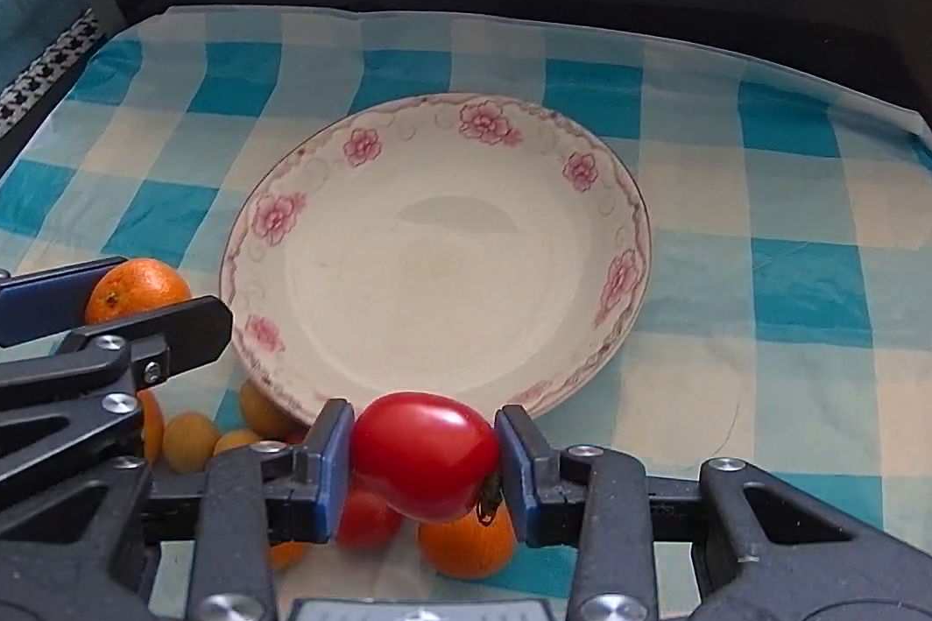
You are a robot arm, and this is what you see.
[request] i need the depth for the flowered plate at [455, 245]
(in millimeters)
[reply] approximately 300 millimeters
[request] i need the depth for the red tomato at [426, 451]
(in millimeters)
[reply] approximately 125 millimeters
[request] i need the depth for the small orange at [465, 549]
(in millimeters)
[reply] approximately 202 millimeters
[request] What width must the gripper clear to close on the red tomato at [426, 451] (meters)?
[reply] approximately 0.029 meters
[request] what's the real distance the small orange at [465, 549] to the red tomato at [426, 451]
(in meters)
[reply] approximately 0.098 meters
